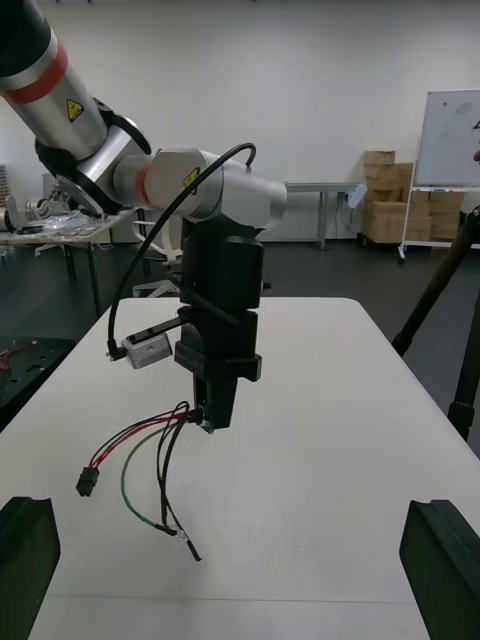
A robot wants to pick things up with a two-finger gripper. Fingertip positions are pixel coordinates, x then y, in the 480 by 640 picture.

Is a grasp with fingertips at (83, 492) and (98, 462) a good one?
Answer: No

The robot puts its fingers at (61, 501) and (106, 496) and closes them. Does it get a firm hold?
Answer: No

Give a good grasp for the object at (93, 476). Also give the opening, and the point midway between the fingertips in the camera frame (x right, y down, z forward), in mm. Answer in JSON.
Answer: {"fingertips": [[74, 479], [105, 482]], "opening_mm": 42, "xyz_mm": [-190, 210, 513]}

